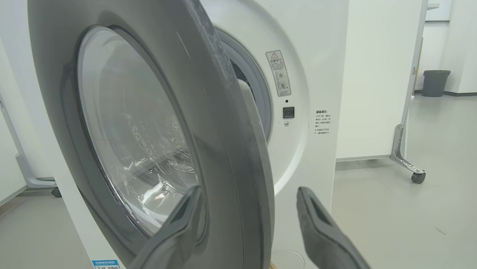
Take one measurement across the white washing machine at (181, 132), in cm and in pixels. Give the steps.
Real span ≈ 55.2 cm
Opposite edges: (39, 132), (336, 132)
Span in the image = 336 − 39 = 297 px
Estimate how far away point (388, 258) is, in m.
0.70
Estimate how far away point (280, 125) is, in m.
0.47
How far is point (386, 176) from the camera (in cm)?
113.7
